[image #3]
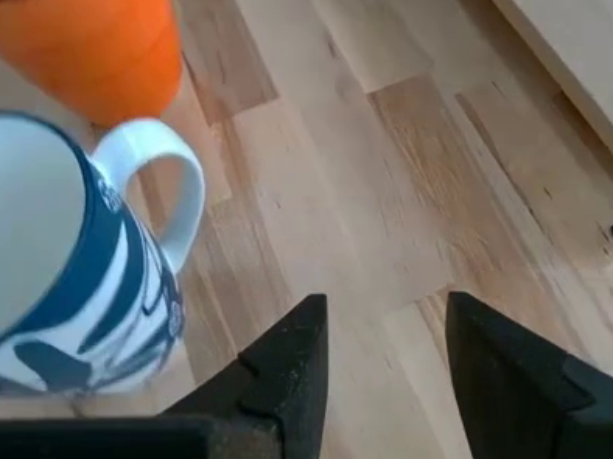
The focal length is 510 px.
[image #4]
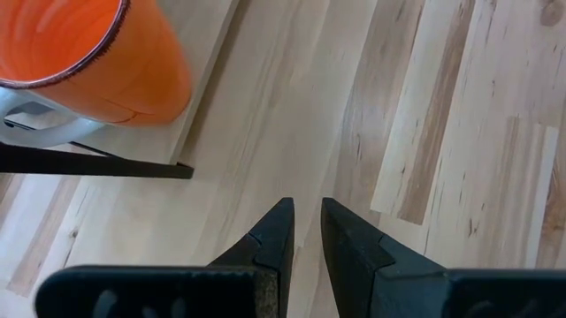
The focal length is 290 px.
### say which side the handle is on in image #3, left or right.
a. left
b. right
a. left

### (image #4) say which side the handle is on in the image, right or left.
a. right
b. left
b. left

